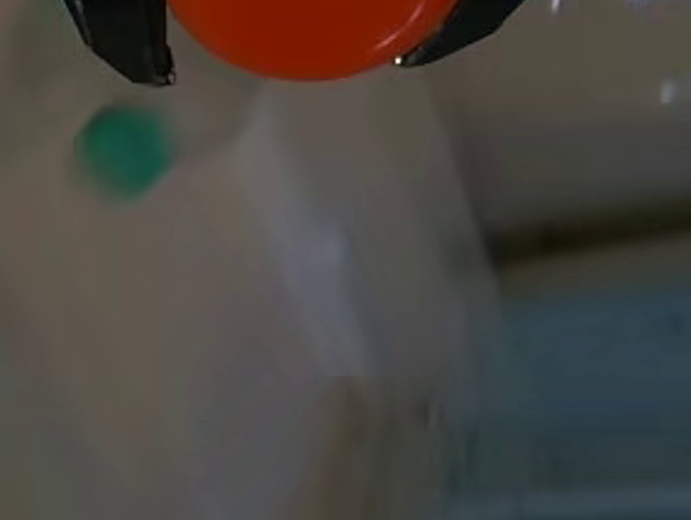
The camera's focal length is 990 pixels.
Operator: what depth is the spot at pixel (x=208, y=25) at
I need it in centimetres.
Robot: 7.7 cm
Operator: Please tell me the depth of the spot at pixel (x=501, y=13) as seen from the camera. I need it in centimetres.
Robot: 8.8 cm
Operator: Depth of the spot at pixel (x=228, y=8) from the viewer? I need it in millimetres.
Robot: 75 mm
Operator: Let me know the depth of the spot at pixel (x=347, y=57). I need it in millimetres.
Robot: 79 mm
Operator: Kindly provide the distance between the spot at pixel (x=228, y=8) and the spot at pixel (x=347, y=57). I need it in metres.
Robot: 0.011 m
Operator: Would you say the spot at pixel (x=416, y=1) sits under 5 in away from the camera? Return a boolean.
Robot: true
